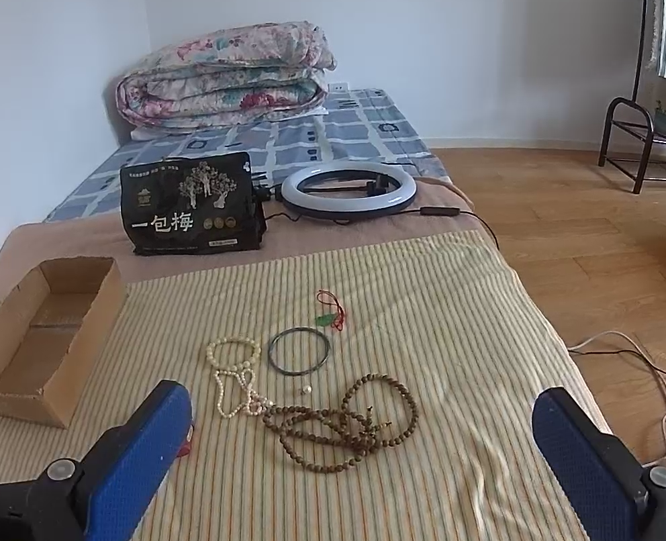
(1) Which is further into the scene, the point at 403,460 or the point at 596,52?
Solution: point at 596,52
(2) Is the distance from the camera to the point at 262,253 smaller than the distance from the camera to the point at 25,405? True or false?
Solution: False
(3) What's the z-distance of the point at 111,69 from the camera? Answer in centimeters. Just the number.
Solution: 118.8
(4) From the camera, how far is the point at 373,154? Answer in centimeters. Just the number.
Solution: 100.8
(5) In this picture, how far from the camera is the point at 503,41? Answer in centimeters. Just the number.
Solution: 158.0
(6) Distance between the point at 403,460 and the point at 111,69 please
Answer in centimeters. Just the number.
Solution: 149.0
